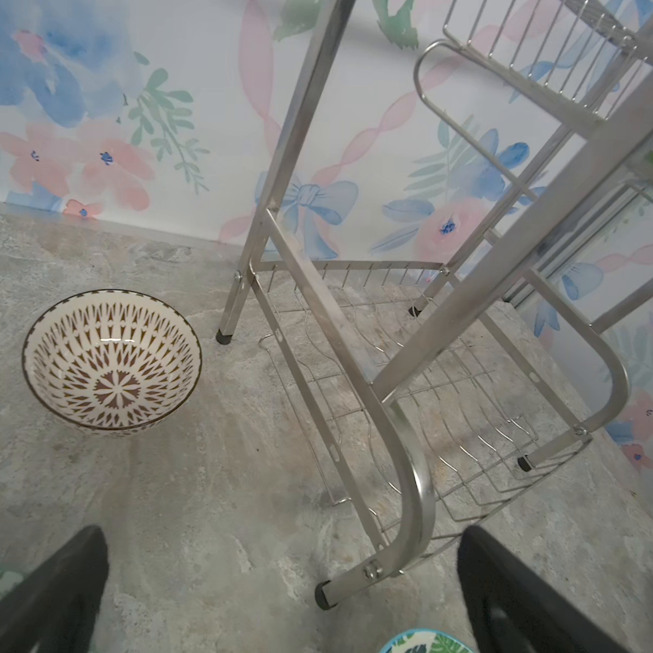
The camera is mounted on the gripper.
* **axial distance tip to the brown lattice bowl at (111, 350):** 204 millimeters
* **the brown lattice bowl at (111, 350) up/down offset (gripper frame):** 58 millimeters down
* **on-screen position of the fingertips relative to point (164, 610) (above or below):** above
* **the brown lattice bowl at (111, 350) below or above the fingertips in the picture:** above
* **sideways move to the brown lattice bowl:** 141 millimeters left
